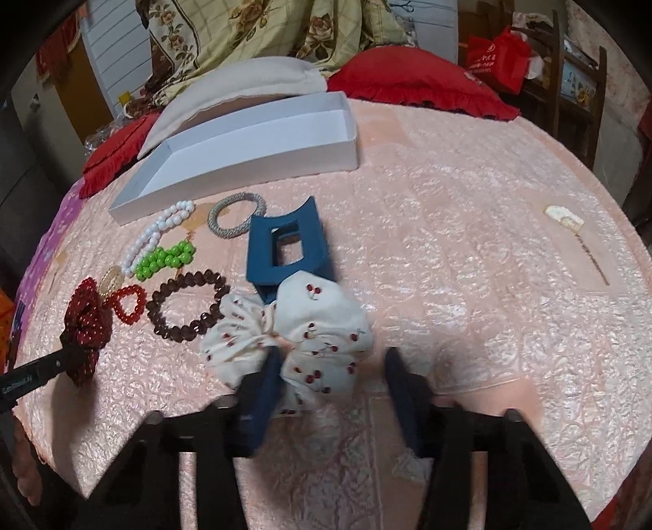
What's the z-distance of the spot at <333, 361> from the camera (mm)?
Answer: 99 millimetres
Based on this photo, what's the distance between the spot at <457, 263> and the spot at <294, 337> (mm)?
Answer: 120 millimetres
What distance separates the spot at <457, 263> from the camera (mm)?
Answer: 156 millimetres
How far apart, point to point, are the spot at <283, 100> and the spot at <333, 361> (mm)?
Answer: 408 millimetres
